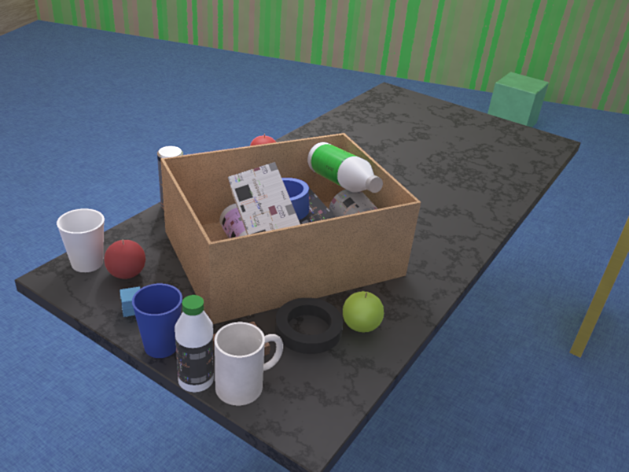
Depth to the bottle at (343, 168), please. Answer in cm.
Answer: 118.9 centimetres
Quick one: depth of the box at (263, 200)? Answer in cm.
Answer: 110.8 centimetres
Estimate depth: the mug at (241, 370). Answer in cm.
Answer: 89.1 centimetres
What's the camera's distance to the cup at (82, 243)? Answer in cm.
Answer: 111.1 centimetres
